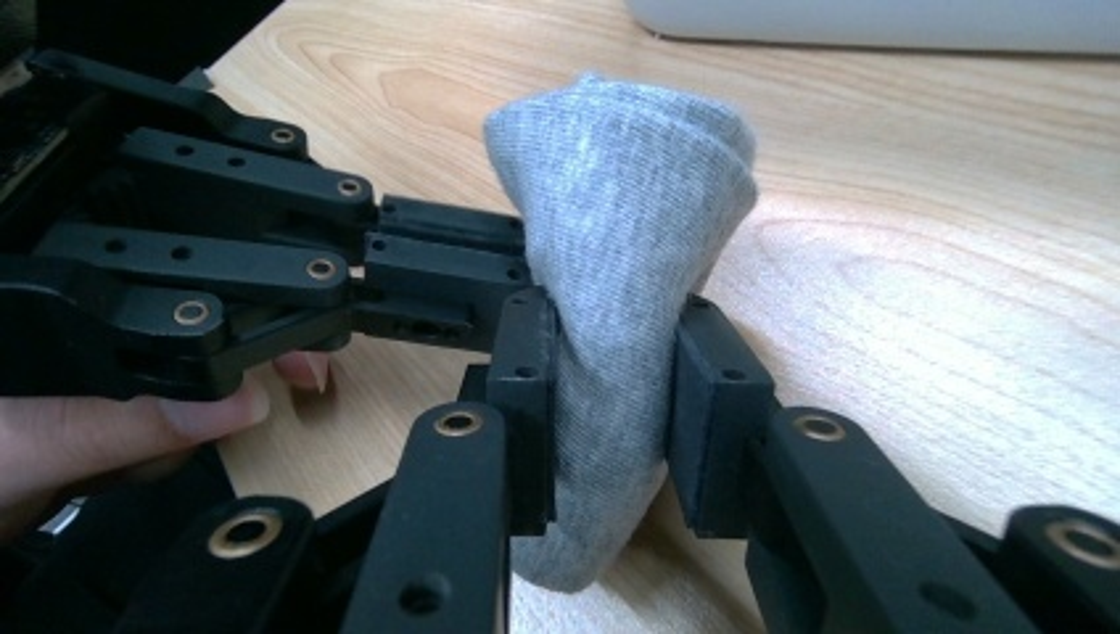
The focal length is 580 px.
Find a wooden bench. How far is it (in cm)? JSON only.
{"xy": [925, 225], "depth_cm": 11.9}
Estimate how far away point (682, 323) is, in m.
0.084
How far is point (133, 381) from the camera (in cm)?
9.9
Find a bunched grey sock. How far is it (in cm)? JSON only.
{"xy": [622, 265], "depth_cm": 7.6}
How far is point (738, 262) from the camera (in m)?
0.132
